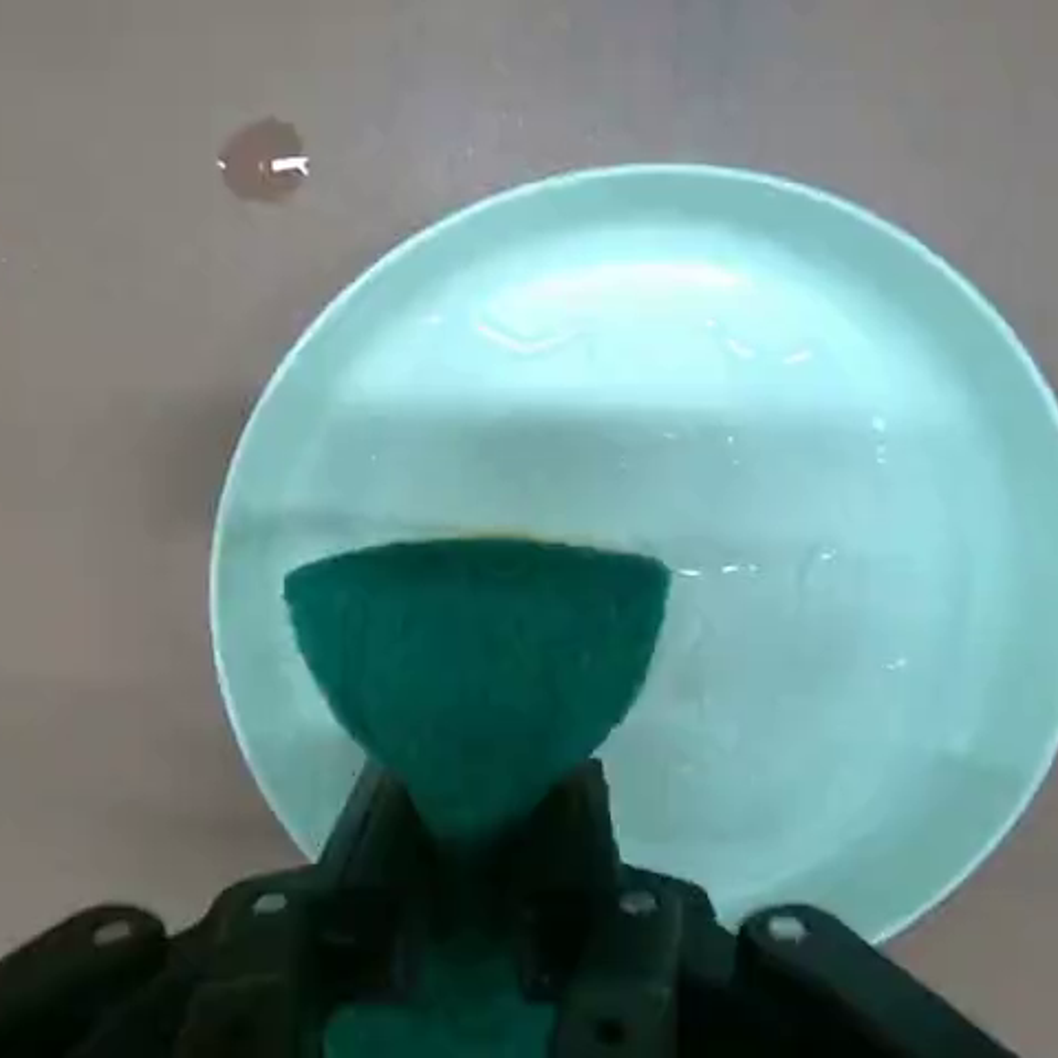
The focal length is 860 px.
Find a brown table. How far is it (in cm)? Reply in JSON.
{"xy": [27, 730], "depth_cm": 20.8}
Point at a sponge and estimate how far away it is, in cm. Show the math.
Pixel: (477, 664)
Edge pixels: (323, 694), (644, 678)
Span in pixels = sqrt((644 - 323)^2 + (694 - 678)^2) = 321 px
Actual span ≈ 5.0 cm
Depth = focal length * actual span / span in pixels = 860 * 5.0 / 321 = 13.4 cm
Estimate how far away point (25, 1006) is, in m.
0.084
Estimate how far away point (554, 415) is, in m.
0.185
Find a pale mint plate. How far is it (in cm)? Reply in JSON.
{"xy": [862, 554], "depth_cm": 18.9}
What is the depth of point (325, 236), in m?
0.181
